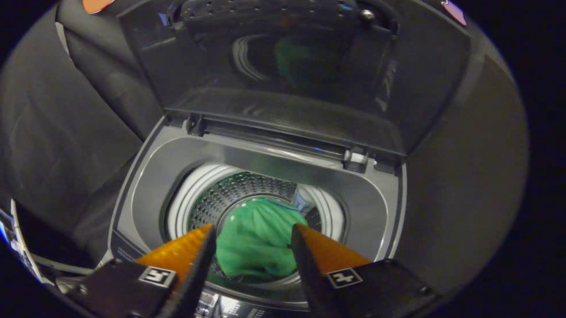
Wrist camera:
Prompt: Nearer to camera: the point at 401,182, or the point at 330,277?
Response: the point at 330,277

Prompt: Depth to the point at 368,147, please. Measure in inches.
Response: approx. 7.9 inches

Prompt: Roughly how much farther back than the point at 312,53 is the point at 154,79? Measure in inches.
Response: approx. 2.0 inches

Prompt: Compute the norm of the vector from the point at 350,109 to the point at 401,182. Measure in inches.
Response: approx. 4.3 inches

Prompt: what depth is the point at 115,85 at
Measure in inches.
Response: approx. 18.7 inches

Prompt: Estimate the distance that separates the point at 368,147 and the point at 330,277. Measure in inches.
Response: approx. 6.7 inches

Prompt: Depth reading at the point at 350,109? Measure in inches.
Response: approx. 6.9 inches

